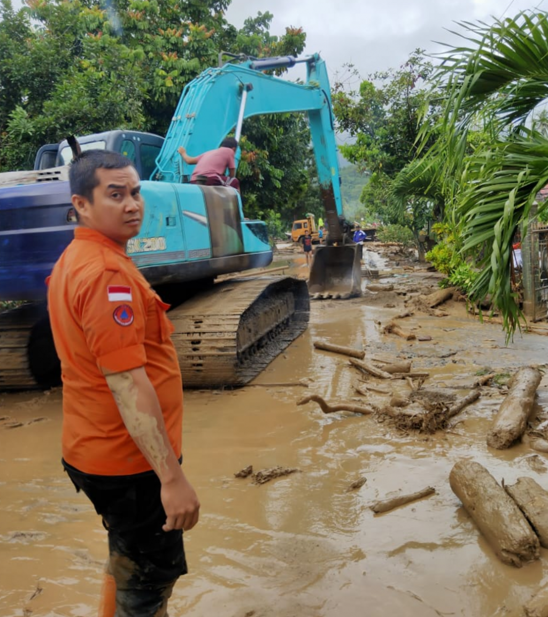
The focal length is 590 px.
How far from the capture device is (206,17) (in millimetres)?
15728

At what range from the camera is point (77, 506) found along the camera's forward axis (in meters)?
3.38

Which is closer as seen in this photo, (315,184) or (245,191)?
(245,191)

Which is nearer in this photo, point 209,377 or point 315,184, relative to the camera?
point 209,377

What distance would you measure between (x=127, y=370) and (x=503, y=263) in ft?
8.40

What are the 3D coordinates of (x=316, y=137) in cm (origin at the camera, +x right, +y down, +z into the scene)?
(78, -312, 1069)

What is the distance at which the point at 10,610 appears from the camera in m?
2.43

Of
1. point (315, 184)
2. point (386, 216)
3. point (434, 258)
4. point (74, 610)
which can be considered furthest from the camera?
point (315, 184)

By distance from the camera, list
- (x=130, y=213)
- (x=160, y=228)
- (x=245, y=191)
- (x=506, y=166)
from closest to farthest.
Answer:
(x=130, y=213)
(x=506, y=166)
(x=160, y=228)
(x=245, y=191)

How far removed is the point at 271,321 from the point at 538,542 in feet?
16.9

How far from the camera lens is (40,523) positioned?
3183 millimetres

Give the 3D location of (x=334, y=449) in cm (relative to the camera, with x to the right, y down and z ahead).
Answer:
(42, 97, 404)

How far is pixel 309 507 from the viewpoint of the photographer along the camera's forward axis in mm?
3266

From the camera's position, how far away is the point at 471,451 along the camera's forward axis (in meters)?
3.86

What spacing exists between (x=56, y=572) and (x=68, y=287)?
5.67 ft

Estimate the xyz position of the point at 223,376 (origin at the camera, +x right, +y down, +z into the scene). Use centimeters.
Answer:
(-48, 64, 551)

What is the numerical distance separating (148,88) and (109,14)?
294 cm

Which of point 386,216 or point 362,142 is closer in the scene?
point 362,142

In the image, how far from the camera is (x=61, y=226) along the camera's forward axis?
4721 millimetres

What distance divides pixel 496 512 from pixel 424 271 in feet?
45.5

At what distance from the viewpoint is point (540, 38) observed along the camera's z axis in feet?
10.9

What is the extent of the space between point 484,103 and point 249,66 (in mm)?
5168

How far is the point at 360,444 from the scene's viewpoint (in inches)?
161
